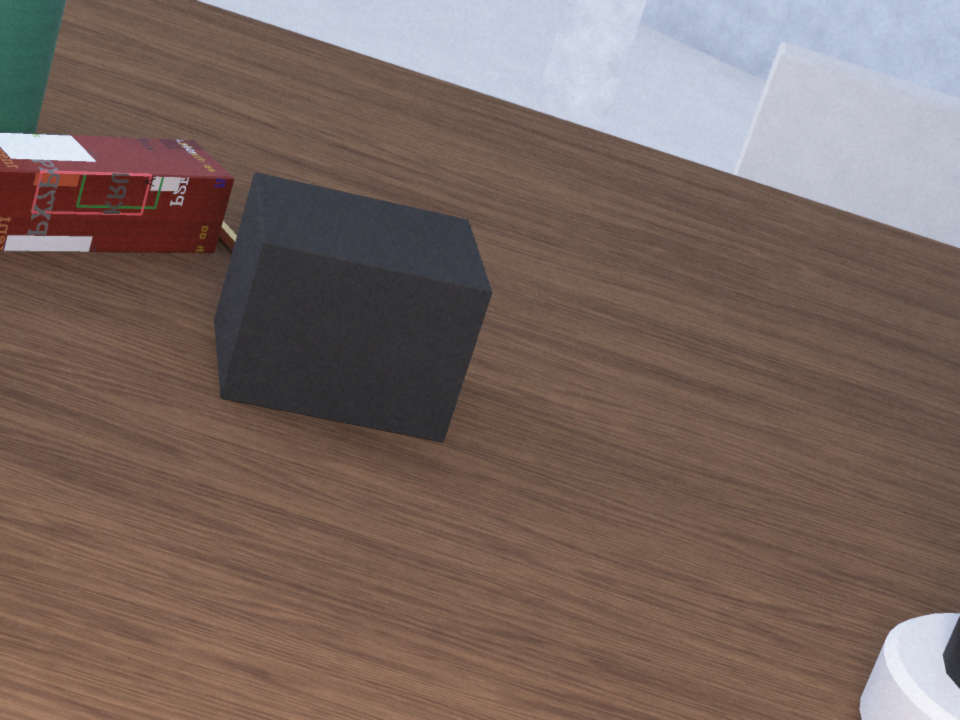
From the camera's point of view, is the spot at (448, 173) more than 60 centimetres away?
Yes.
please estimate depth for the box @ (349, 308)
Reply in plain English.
Estimated at 101.0 centimetres.
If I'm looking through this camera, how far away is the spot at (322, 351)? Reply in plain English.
It's roughly 101.7 centimetres from the lens.
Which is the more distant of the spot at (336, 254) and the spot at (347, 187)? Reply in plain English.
Farther: the spot at (347, 187)
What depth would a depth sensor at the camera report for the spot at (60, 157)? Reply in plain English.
I'd estimate 109.9 centimetres.
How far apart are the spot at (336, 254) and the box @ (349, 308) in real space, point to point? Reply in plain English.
2.5 centimetres
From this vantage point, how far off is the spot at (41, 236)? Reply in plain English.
109.6 centimetres or so.
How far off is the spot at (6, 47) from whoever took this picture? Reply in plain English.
I'd say 114.1 centimetres.
